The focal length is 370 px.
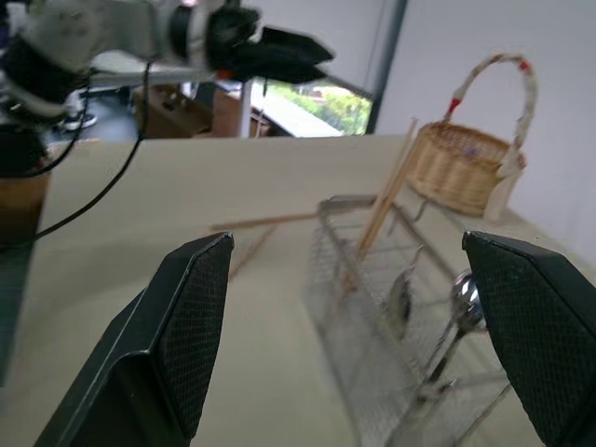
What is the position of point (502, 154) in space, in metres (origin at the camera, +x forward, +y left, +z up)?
(0.671, -0.386, 0.128)

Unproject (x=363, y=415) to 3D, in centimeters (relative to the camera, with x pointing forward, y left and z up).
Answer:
(31.8, -6.1, -16.8)

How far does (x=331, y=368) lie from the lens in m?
0.357

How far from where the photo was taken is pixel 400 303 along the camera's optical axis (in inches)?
9.81

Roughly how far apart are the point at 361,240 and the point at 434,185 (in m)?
0.334

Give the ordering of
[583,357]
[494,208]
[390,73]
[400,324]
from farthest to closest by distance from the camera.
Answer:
1. [390,73]
2. [494,208]
3. [400,324]
4. [583,357]

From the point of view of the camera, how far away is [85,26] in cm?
28.9

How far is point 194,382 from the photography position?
2.71 inches

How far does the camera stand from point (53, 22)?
0.917 feet

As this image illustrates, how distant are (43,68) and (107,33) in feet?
0.196

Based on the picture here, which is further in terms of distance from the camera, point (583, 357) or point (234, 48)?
point (234, 48)

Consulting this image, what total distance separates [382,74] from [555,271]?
3.681 feet

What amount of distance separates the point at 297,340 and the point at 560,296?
1.105 feet

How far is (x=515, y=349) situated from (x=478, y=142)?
0.711 m

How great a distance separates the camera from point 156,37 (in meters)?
0.304

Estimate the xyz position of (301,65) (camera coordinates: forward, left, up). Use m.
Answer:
(0.306, -0.007, 0.132)

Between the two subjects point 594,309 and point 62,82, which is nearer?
point 594,309

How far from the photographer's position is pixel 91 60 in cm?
31.8

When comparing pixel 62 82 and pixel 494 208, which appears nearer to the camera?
pixel 62 82

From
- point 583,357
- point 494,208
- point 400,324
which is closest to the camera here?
point 583,357

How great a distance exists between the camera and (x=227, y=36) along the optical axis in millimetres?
297

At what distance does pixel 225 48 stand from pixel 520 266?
291 millimetres

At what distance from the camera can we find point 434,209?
25.82 inches
